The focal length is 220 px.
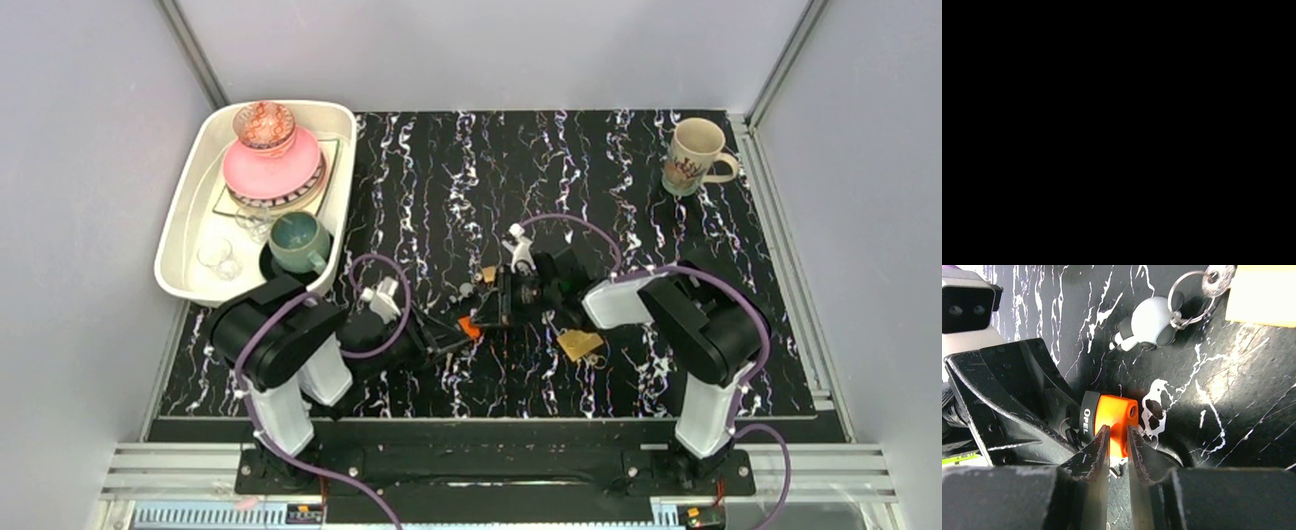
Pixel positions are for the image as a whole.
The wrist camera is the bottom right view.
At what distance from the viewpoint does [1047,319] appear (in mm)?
258

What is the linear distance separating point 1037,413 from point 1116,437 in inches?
3.86

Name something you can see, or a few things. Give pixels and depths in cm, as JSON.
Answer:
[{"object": "key", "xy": [1110, 417], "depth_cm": 14.9}]

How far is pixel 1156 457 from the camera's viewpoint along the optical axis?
0.298 feet

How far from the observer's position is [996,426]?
0.559ft

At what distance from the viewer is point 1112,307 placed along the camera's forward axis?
6.47 inches

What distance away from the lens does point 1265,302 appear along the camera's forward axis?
0.078 meters

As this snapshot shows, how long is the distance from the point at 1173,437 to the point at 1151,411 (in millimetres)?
23

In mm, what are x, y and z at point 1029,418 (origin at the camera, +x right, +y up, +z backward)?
(-67, -14, -158)

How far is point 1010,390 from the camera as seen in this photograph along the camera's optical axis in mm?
187

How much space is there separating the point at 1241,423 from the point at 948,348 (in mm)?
212

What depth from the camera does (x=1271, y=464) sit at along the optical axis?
0.098 metres

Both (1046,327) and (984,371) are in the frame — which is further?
(1046,327)

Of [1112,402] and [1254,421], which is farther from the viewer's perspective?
[1112,402]

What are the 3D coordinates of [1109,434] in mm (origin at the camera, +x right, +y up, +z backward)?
(-7, -21, -135)

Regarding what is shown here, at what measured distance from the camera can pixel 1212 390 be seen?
0.113 m

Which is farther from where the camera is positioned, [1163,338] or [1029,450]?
[1029,450]
